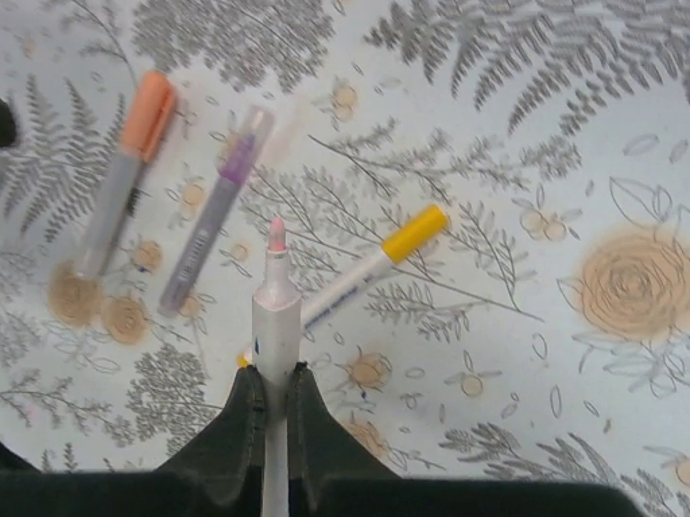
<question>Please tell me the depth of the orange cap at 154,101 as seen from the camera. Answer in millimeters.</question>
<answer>around 275mm</answer>
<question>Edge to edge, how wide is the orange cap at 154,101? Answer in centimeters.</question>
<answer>around 1.9cm</answer>
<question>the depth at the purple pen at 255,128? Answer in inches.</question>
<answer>around 10.5in</answer>
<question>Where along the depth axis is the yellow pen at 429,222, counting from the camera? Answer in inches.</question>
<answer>around 9.2in</answer>
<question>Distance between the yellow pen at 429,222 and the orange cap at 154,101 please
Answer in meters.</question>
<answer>around 0.155m</answer>
